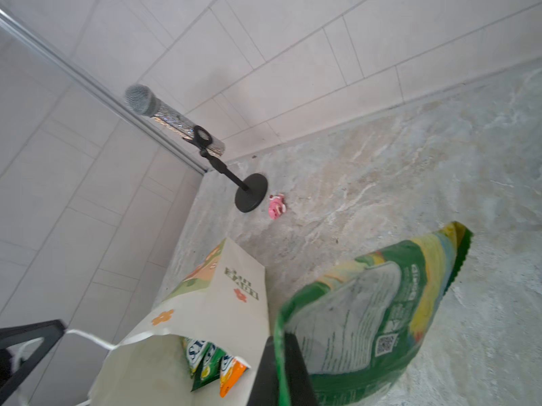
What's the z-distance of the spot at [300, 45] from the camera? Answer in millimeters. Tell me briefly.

The spot at [300, 45] is at a depth of 458 millimeters.

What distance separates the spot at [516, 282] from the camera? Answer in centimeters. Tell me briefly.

The spot at [516, 282] is at a depth of 25.3 centimeters.

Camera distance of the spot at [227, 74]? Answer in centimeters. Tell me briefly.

The camera sees the spot at [227, 74] at a depth of 56.5 centimeters.

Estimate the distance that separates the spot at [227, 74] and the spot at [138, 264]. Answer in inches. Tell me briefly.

Going straight from the spot at [227, 74] to the spot at [138, 264] covers 24.2 inches.

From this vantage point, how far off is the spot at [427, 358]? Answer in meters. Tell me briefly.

Seen from the camera, the spot at [427, 358] lies at a depth of 0.269 meters.

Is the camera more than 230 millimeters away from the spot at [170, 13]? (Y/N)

Y

